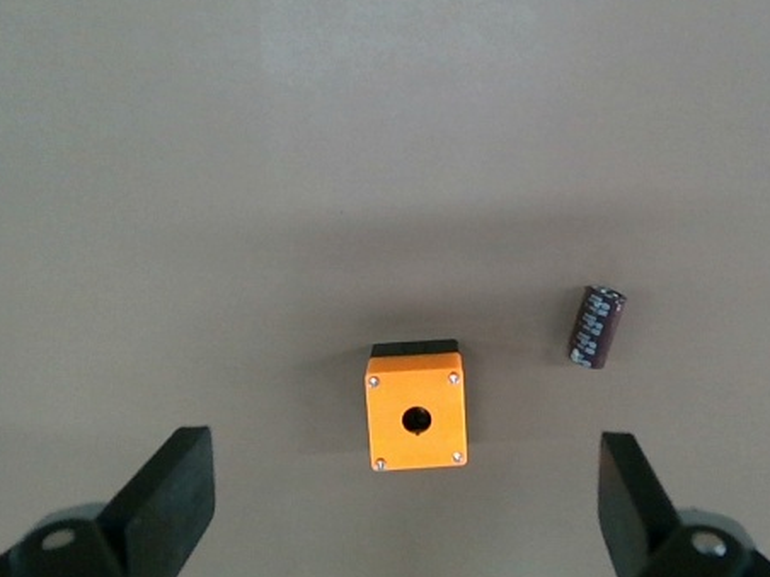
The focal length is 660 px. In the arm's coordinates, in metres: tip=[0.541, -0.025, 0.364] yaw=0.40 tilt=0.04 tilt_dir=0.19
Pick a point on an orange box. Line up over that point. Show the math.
Orange box: at (414, 380)
Going straight down, the gripper lands at: (421, 226)
Gap right in the image ~ -0.007 m
Gap up in the image ~ -0.106 m
Image right, in the arm's axes = (cos(yaw), sin(yaw)) = (cos(0.40), sin(0.40)) = (0.921, 0.389)
Image up, in the arm's axes = (-sin(yaw), cos(yaw)) = (-0.389, 0.921)
Move = gap right * image right + gap up * image up = -0.007 * (0.921, 0.389) + (-0.106) * (-0.389, 0.921) = (0.035, -0.100) m
Target = tip + move = (0.541, -0.025) + (0.035, -0.100) = (0.576, -0.125) m
Length of the move = sqrt(0.035**2 + (-0.100)**2) = 0.106 m
Lined up to begin with (within 0.02 m)? 0.106 >= 0.02, so no
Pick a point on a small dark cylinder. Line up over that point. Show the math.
Small dark cylinder: at (600, 308)
Going straight down, the gripper lands at: (421, 226)
Gap right in the image ~ 0.140 m
Gap up in the image ~ -0.065 m
Image right, in the arm's axes = (cos(yaw), sin(yaw)) = (cos(0.40), sin(0.40)) = (0.921, 0.389)
Image up, in the arm's axes = (-sin(yaw), cos(yaw)) = (-0.389, 0.921)
Move = gap right * image right + gap up * image up = 0.140 * (0.921, 0.389) + (-0.065) * (-0.389, 0.921) = (0.154, -0.005) m
Target = tip + move = (0.541, -0.025) + (0.154, -0.005) = (0.695, -0.030) m
Length of the move = sqrt(0.154**2 + (-0.005)**2) = 0.154 m
Lined up to begin with (within 0.02 m)? 0.154 >= 0.02, so no
